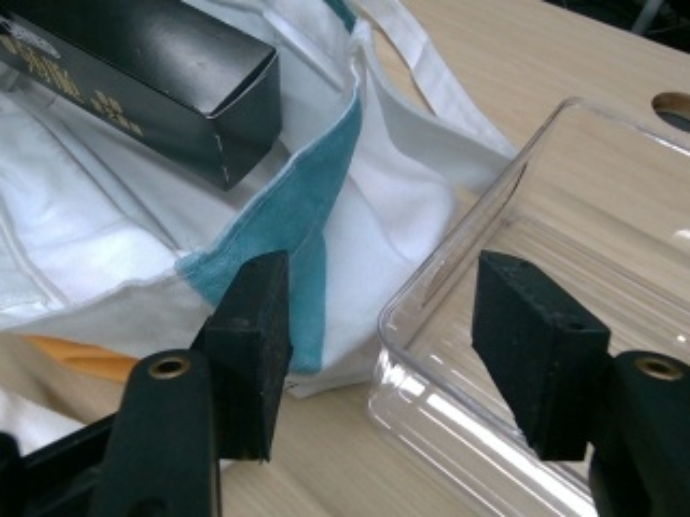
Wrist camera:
[request] I want to know how far the point at (x=397, y=477) is from the camera. [inches] A rough figure will do. Leave out the unit.
[reply] 7
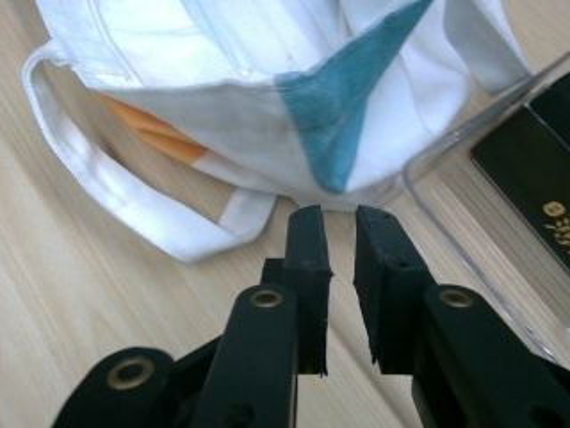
[request] I want to know how far the loop handle at (x=132, y=209) is from the camera. [inches] A rough figure will do. Leave out the unit.
[reply] 7
